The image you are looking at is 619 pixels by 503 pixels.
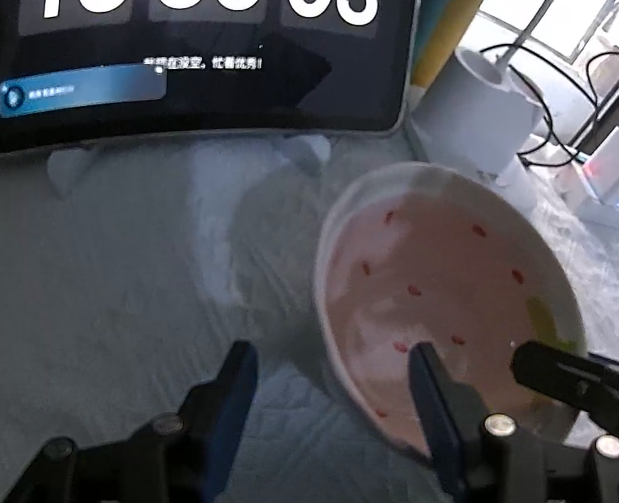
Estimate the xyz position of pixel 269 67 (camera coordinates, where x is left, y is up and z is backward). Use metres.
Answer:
(0.021, 0.096, -0.185)

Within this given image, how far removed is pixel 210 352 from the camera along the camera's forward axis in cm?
14.4

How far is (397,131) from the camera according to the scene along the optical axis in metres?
0.255

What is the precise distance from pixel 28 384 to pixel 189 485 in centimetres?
9.8

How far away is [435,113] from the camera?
24.0cm

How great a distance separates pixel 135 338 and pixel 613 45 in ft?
7.891

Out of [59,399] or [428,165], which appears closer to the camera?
[59,399]

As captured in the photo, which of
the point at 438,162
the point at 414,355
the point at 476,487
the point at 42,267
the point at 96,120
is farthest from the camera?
the point at 438,162

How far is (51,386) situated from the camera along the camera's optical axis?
0.117 metres

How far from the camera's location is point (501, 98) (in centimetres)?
21.4

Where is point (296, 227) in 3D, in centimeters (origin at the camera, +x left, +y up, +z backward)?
(0.6, 1.2, -18.8)

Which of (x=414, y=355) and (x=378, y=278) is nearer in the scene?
(x=414, y=355)

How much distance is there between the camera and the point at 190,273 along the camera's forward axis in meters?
0.159

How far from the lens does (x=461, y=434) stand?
0.073 metres

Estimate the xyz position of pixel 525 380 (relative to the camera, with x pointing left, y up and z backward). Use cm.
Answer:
(-8.4, -5.1, -12.8)

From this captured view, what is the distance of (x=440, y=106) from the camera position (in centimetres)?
23.5

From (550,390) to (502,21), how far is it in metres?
2.105

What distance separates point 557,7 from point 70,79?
88.97 inches

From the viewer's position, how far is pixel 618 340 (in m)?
0.213

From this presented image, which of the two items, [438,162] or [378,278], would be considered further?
[438,162]

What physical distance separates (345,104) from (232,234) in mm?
102

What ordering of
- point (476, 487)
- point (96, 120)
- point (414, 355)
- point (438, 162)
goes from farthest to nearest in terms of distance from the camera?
point (438, 162), point (96, 120), point (414, 355), point (476, 487)

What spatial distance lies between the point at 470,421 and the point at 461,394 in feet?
0.038
